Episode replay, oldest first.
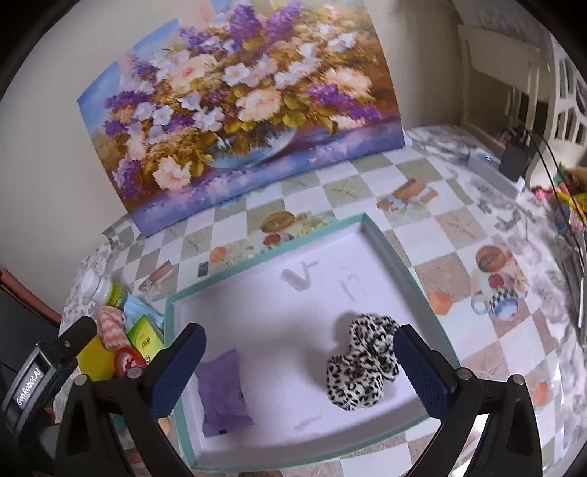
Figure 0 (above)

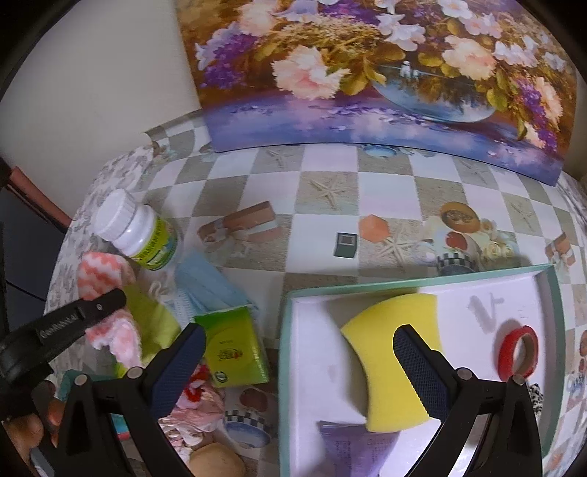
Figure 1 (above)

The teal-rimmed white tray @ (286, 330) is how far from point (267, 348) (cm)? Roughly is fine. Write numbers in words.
four centimetres
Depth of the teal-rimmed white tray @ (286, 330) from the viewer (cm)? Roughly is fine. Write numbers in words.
sixteen centimetres
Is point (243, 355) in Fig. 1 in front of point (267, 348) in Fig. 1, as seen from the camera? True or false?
true
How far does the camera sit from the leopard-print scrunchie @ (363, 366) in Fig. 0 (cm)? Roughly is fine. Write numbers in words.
seventeen centimetres
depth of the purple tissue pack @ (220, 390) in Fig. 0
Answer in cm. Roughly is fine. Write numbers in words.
twenty-one centimetres
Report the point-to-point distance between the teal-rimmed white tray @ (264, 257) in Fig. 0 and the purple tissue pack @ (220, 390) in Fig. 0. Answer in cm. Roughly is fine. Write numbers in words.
seventeen centimetres
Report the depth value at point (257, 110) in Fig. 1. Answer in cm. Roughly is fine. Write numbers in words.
twenty-four centimetres
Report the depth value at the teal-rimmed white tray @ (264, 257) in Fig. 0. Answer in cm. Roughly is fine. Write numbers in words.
twenty-seven centimetres
